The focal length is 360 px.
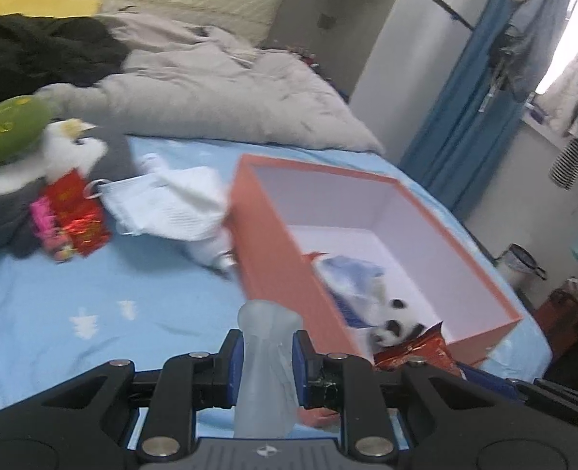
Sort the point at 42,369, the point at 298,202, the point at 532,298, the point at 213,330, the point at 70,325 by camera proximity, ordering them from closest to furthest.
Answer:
the point at 42,369, the point at 70,325, the point at 213,330, the point at 298,202, the point at 532,298

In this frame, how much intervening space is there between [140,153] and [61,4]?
1.316m

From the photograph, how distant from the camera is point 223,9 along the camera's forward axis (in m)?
1.645

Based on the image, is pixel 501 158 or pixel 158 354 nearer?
pixel 158 354

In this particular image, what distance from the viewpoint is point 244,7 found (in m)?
1.685

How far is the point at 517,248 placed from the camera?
1.879 m

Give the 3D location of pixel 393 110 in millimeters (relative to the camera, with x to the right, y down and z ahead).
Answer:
(665, -792, 2145)

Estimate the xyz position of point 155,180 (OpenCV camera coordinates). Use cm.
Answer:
(-17.2, -7.2, 44.4)

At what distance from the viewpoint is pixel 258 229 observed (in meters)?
0.422

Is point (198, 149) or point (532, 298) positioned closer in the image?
point (198, 149)

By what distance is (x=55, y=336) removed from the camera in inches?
11.41

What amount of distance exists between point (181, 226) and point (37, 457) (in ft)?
1.257

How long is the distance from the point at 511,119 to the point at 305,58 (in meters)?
1.318

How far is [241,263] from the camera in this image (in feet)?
1.481

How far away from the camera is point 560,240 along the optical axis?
5.678ft

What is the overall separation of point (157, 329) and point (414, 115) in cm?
233.6

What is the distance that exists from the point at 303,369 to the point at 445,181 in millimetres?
2415

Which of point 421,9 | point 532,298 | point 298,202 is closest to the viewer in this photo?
point 298,202

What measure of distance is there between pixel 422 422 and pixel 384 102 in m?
2.246

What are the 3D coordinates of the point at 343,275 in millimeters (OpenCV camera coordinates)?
(49, 36, 323)

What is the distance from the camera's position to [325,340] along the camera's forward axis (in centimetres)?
30.0

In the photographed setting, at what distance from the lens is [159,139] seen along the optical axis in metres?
0.656

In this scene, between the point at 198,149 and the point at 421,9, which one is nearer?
the point at 198,149
